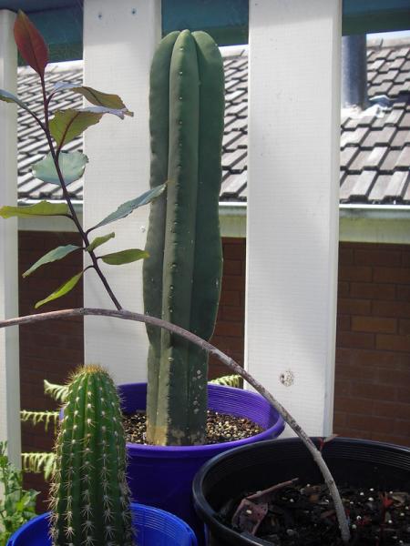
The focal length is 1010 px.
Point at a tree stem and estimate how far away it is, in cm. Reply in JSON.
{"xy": [67, 199], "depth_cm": 93.7}
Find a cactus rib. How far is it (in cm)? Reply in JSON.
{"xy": [184, 230], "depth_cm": 102.7}
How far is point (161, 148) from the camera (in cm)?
105.1
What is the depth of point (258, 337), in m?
1.109
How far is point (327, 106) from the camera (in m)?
1.058
